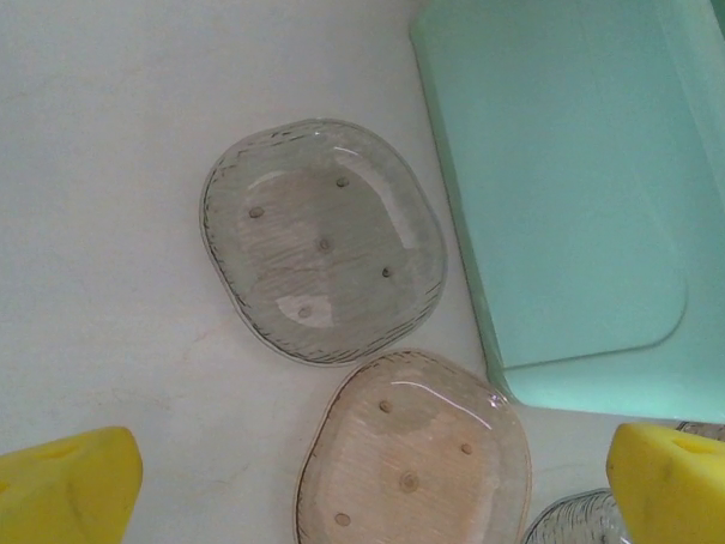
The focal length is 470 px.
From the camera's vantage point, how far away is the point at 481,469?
29.8cm

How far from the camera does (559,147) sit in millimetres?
240

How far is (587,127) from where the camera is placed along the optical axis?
22.1 cm

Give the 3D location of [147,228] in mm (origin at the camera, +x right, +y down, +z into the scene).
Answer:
(-115, -23, 252)

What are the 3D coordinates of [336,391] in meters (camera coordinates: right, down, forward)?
(-0.015, 0.068, 0.270)

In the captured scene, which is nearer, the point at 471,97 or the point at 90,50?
the point at 90,50

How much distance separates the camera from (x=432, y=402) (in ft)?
0.971

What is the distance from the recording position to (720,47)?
0.540 feet

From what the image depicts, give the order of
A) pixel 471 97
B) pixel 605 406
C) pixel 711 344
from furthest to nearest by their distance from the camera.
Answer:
pixel 471 97 > pixel 605 406 > pixel 711 344

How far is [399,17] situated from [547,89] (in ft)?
0.593

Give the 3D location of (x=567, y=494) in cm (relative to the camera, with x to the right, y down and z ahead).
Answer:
(14.2, 15.4, 32.2)

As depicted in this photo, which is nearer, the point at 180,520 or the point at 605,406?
the point at 180,520

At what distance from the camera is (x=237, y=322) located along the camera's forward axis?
25.9cm

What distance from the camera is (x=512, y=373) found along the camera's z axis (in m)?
0.300

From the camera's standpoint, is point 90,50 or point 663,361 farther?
point 90,50

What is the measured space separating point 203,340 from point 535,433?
0.230m

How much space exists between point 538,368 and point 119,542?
0.786 ft

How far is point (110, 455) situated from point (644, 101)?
0.723ft

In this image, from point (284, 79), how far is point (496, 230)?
0.559 ft

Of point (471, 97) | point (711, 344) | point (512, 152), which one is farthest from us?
point (471, 97)

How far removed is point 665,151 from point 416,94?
21.0 cm

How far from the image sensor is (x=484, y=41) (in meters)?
0.284

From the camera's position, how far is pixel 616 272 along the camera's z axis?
21.7 cm
